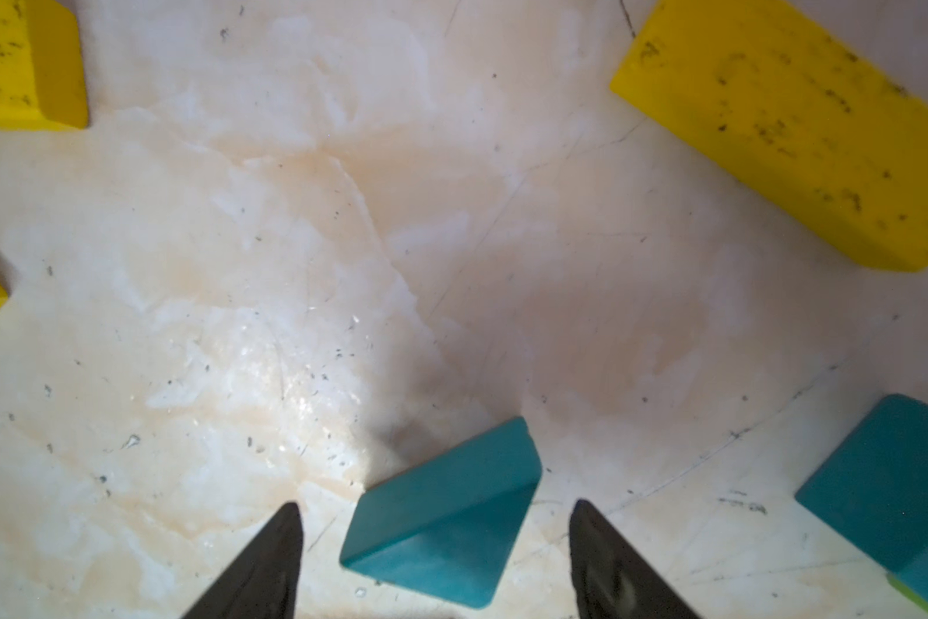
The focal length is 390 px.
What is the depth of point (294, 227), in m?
0.120
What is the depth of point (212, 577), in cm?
13.9
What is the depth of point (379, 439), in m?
0.129
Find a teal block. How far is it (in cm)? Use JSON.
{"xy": [437, 523], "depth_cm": 10.5}
